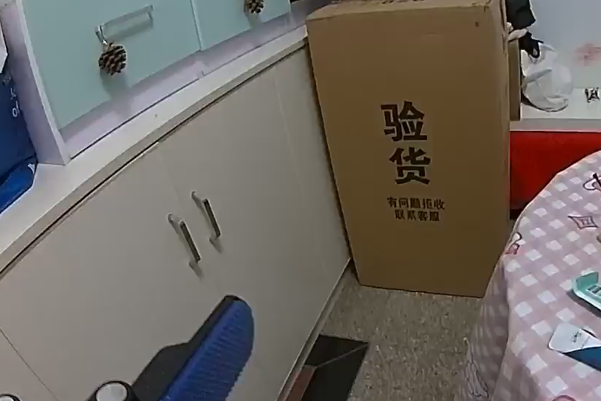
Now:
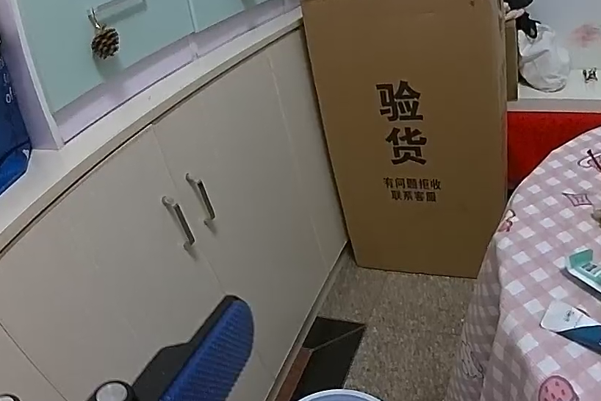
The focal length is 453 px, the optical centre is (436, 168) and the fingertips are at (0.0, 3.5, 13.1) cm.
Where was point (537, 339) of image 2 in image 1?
[545, 360]
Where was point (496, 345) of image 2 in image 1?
[504, 366]
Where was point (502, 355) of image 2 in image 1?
[511, 376]
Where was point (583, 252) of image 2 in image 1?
[589, 275]
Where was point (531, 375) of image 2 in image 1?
[540, 395]
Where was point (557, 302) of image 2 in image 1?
[564, 324]
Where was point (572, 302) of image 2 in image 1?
[579, 323]
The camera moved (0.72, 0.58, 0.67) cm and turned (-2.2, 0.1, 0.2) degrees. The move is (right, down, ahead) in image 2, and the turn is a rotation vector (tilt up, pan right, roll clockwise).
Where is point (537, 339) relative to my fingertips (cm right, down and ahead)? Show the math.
Same point in image 1: (545, 360)
Lens distortion: too large to triangulate
Estimated depth ≈ 29.4 cm
Right of the camera ≈ 7.0 cm
Down from the camera ≈ 11.9 cm
Offset = (right, down, depth) − fingertips = (7.0, 11.9, 29.4) − (0.0, 3.5, 13.1) = (7.0, 8.4, 16.3) cm
Would the fingertips close on that exact spot? no
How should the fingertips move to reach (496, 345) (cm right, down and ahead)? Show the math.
Same point in image 1: (504, 366)
Lens distortion: too large to triangulate
Estimated depth ≈ 31.9 cm
Right of the camera ≈ 4.5 cm
Down from the camera ≈ 13.2 cm
Offset = (right, down, depth) − fingertips = (4.5, 13.2, 31.9) − (0.0, 3.5, 13.1) = (4.5, 9.7, 18.8) cm
Would the fingertips close on that exact spot? no
